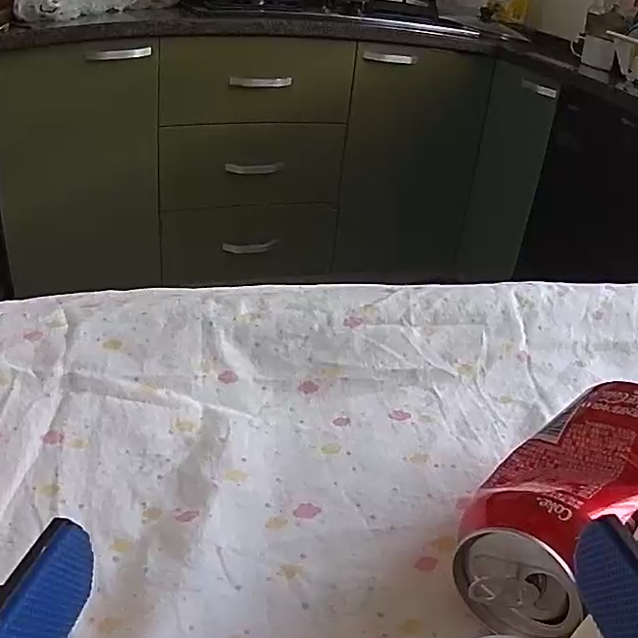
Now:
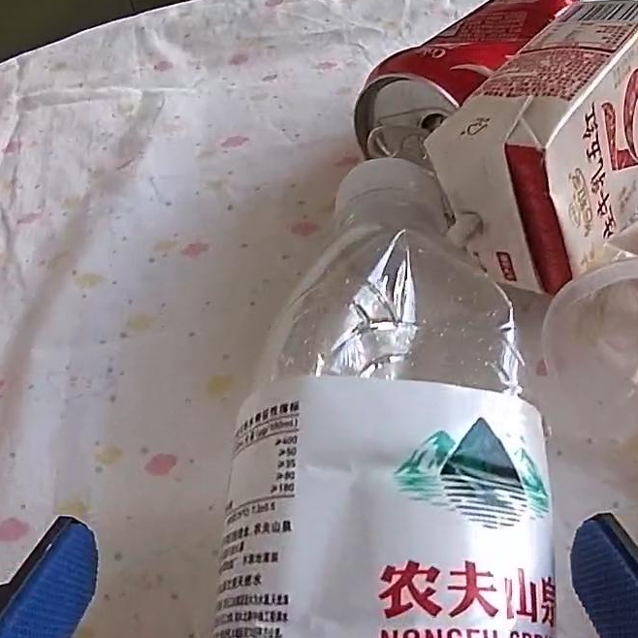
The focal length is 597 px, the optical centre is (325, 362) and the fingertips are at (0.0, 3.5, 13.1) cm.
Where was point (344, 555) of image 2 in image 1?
out of view
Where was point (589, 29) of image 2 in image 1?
out of view
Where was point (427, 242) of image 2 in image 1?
out of view
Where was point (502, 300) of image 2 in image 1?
out of view
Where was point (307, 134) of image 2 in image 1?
[383, 516]
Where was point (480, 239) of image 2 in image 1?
out of view
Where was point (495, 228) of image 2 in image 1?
out of view
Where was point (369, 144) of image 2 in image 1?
[470, 589]
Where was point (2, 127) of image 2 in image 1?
[42, 404]
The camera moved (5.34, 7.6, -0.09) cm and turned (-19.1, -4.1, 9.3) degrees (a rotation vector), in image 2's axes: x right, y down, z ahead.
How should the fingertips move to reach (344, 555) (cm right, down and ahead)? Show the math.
Match in image 1: out of view, so can't triangulate
Depth by eye ≈ 9.2 cm
Right of the camera = (x - centre x) · depth / focal length = (344 - 325) · 9.2 / 597 = 0.3 cm
Down from the camera = (y - centre y) · depth / focal length = (555 - 362) · 9.2 / 597 = 3.0 cm
From the fingertips = (right, down, depth) - fingertips = (0.3, 3.0, 9.2) - (0.0, 3.5, 13.1) = (0.3, -0.5, -3.9) cm
Would closing now pinch that exact spot? maybe
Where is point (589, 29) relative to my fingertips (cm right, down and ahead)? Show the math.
Match in image 1: out of view, so can't triangulate
Depth by eye ≈ 15.3 cm
Right of the camera ≈ 8.3 cm
Down from the camera ≈ -10.5 cm
From the fingertips = (right, down, depth) - fingertips = (8.3, -10.5, 15.3) - (0.0, 3.5, 13.1) = (8.3, -14.0, 2.2) cm
Would closing now pinch that exact spot? no
